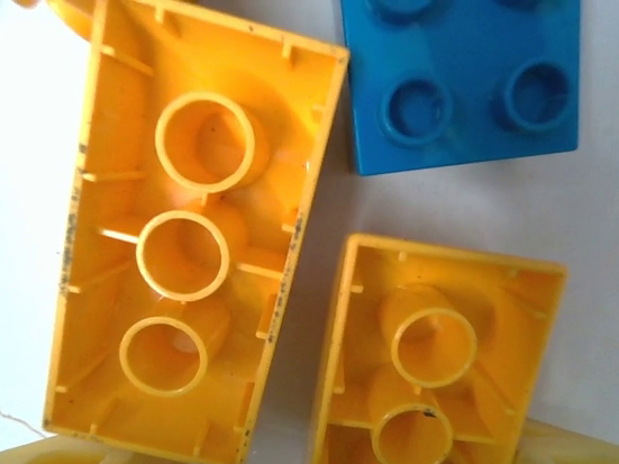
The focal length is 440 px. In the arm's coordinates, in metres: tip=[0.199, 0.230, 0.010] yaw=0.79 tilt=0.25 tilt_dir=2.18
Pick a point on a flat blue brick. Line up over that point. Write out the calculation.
Flat blue brick: at (465, 79)
Where the gripper would land: (328, 427)
Offset right in the image ≈ 0.017 m
Offset up in the image ≈ 0.065 m
Image right, in the arm's axes = (cos(yaw), sin(yaw)) = (cos(0.79), sin(0.79)) = (0.704, 0.710)
Image up, in the arm's axes = (-sin(yaw), cos(yaw)) = (-0.710, 0.704)
Move = offset right × image right + offset up × image up = 0.017 × (0.704, 0.710) + 0.065 × (-0.710, 0.704) = (-0.034, 0.058) m
New position = tip + move = (0.199, 0.230) + (-0.034, 0.058) = (0.165, 0.288) m
Length of the move = √((-0.034)² + 0.058²) = 0.067 m
Lined up before the move (within 0.02 m)? 0.067 ≥ 0.02, so no
